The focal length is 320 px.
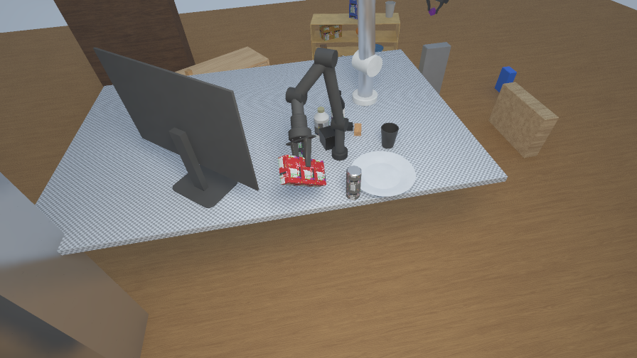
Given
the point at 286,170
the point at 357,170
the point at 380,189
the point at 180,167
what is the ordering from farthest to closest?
the point at 180,167 > the point at 380,189 > the point at 357,170 > the point at 286,170

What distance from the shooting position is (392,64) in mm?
1930

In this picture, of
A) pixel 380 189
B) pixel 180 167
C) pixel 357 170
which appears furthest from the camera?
pixel 180 167

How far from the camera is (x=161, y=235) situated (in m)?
1.142

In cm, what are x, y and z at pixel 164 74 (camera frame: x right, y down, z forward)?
(-44.1, -29.9, 92.7)

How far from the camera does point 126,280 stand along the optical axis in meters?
1.810

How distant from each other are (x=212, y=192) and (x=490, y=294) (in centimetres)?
145.8

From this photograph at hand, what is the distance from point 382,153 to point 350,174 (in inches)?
11.75

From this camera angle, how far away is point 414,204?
6.879ft

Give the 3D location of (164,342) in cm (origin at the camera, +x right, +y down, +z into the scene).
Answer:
(-74.5, 79.3, 156.6)

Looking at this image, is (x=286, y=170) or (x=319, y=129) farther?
(x=319, y=129)

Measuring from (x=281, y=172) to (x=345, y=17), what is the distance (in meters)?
2.086

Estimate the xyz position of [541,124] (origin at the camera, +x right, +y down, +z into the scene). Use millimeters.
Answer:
(1475, -360, 2142)

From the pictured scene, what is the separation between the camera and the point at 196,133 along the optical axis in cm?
105.1

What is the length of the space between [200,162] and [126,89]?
34.5 cm

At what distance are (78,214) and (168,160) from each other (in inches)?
15.04

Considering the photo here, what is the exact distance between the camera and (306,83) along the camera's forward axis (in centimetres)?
101.6

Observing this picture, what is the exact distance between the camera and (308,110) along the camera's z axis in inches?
64.28

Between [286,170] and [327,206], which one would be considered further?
[327,206]

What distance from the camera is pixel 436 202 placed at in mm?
2101

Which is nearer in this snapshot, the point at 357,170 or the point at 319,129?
the point at 357,170

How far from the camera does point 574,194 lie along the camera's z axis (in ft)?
6.857

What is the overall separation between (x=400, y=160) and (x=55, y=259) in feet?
4.239
